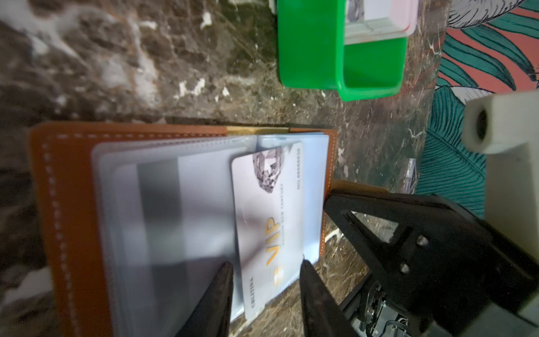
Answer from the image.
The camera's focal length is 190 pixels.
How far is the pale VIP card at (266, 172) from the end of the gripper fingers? About 1.8 inches
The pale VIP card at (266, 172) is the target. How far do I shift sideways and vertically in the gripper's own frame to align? Right: 0.1 inches / up: 1.5 inches
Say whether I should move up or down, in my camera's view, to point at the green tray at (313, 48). Up
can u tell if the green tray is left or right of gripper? Right
